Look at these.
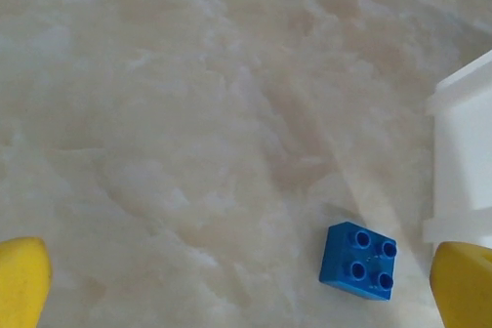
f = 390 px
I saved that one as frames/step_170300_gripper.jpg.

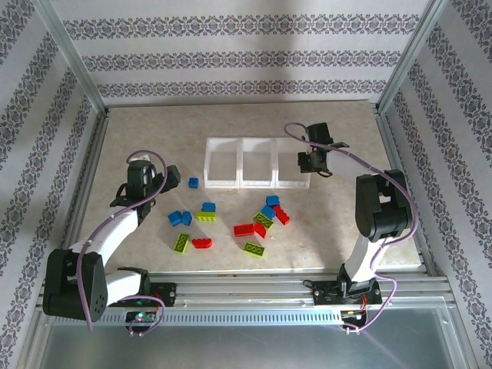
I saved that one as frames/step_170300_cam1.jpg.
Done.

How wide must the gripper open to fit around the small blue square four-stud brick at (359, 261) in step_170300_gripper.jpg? 3.8 cm
